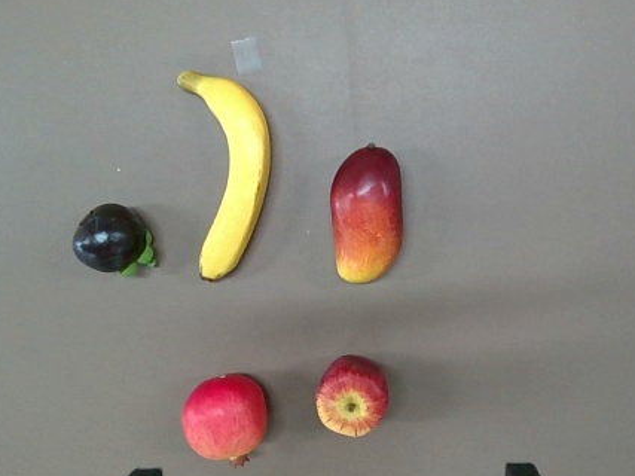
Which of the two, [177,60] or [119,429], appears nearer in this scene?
[177,60]

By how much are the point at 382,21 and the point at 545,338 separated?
0.33 meters

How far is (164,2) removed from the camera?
547 mm

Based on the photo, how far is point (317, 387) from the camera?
0.57 m

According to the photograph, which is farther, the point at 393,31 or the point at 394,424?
the point at 394,424

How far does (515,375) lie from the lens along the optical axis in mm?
544

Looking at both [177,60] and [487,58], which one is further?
[177,60]

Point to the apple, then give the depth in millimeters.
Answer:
[354,397], 508 millimeters

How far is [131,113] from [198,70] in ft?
0.25

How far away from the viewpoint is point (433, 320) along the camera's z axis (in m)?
0.55

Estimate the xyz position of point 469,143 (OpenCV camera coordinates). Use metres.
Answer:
(0.140, -0.087, 0.524)

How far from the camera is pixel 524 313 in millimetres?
535

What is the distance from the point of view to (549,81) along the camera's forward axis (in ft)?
1.67

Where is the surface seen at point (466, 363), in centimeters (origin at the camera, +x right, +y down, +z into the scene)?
(14.6, 12.3, 54.9)

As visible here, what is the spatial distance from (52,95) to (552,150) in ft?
1.54

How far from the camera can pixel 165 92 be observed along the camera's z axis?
558 millimetres

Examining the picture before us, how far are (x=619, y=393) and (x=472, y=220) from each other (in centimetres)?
22.6

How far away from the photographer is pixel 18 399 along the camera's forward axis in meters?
0.62
